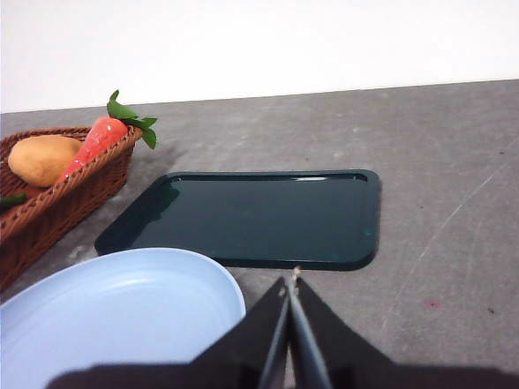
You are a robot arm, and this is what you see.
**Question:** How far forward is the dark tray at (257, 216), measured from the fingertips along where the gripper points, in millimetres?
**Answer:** 264 mm.

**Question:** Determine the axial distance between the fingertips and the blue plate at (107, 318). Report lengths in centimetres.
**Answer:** 15.4 cm.

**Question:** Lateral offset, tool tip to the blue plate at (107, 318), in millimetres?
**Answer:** Left 141 mm.

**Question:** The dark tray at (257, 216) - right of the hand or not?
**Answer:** Nope.

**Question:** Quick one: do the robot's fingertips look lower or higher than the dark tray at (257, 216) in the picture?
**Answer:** Lower.

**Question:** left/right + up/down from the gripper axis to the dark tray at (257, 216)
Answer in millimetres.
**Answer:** Left 33 mm and down 77 mm.

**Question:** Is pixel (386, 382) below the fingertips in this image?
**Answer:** Yep.

